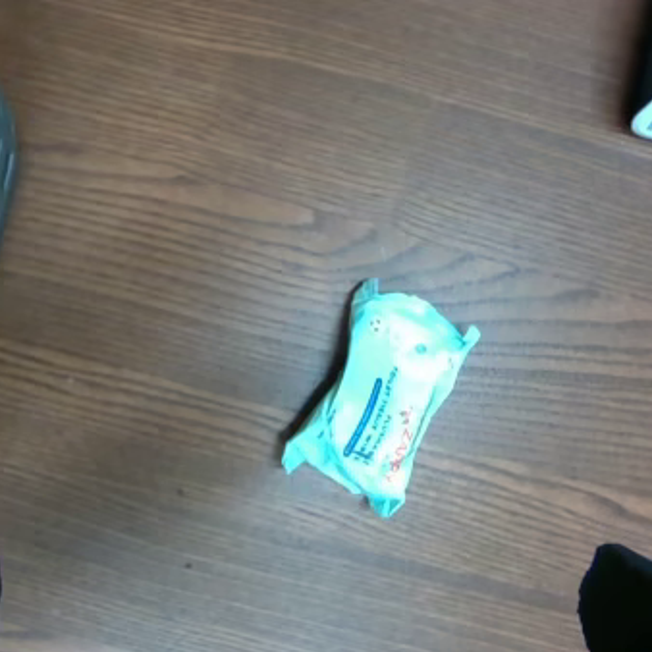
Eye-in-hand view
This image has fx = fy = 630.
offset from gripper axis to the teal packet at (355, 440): Right by 4.0 cm and down by 12.9 cm.
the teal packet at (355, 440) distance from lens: 35.3 cm.
